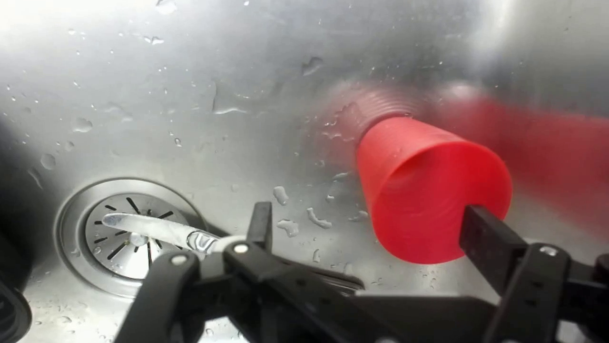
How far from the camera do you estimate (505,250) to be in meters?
0.127

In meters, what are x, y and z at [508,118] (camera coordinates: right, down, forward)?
(0.150, -0.040, 0.256)

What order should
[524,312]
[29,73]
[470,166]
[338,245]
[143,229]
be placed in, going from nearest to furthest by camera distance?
[524,312]
[470,166]
[29,73]
[143,229]
[338,245]

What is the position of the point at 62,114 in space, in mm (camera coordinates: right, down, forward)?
(-162, -40, 233)

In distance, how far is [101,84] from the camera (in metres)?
0.228

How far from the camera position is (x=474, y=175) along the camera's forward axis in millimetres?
192

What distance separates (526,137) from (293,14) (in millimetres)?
193

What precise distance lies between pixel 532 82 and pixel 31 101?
0.338m

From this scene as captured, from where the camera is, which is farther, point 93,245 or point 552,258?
point 93,245

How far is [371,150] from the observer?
0.227 meters

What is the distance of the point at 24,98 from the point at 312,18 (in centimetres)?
19.4

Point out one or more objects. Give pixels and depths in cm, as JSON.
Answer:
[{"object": "knife-like utensil", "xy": [152, 226], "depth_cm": 26.9}, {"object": "drain", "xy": [128, 238], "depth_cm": 28.2}]

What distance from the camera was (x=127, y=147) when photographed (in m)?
0.248

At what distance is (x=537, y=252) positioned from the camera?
11.5 centimetres

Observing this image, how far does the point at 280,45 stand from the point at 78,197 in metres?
0.186

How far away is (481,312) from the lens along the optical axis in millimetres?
89

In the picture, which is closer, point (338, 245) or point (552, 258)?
point (552, 258)

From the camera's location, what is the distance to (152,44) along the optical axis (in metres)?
0.220
